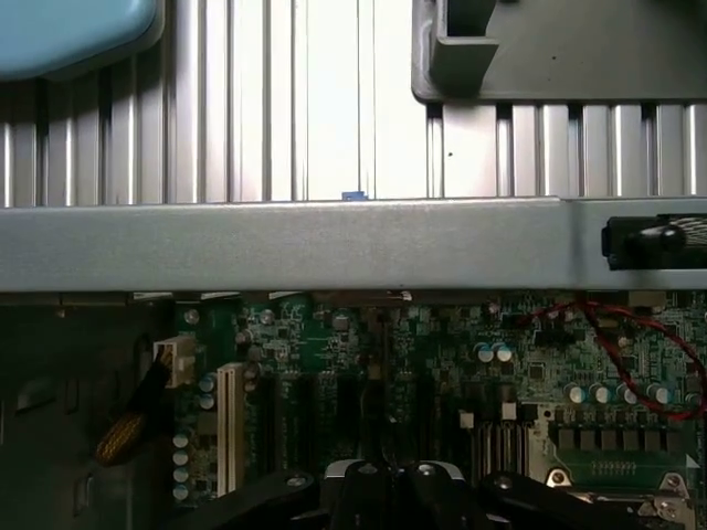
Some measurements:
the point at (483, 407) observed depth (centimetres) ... 21.3
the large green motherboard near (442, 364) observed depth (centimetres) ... 22.8
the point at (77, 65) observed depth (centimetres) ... 23.5
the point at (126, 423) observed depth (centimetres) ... 17.0
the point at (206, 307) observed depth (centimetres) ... 23.7
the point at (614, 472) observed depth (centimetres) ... 21.9
